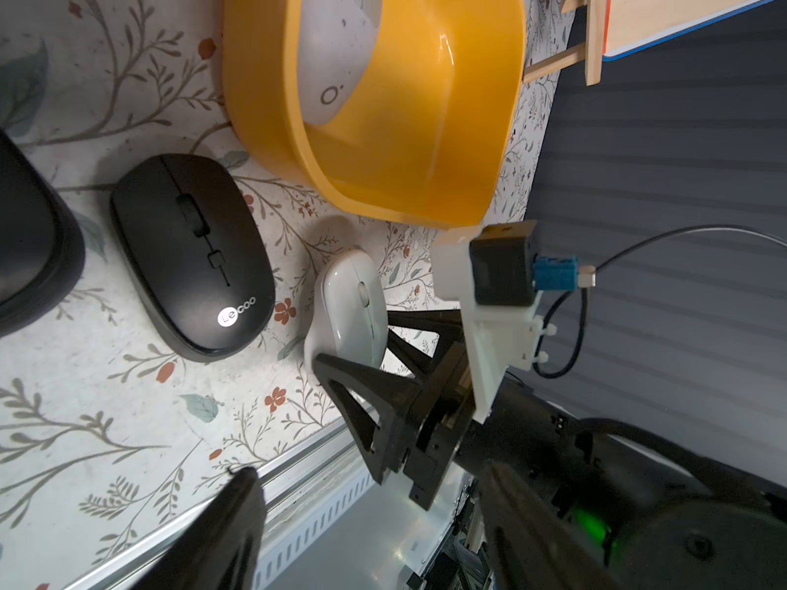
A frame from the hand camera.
If the glossy white mouse at 348,324 slides left in the image, does the sideways gap between it and the black mouse at 185,224 get smaller?
Yes.
If I want a cropped picture showing the black mouse at 185,224 without the glossy white mouse at 348,324, should I cut from the left or right side?
Right.
Camera's-eye view: which sideways move, right or left, would risk hitting the flower sticker at 273,400?
Left.
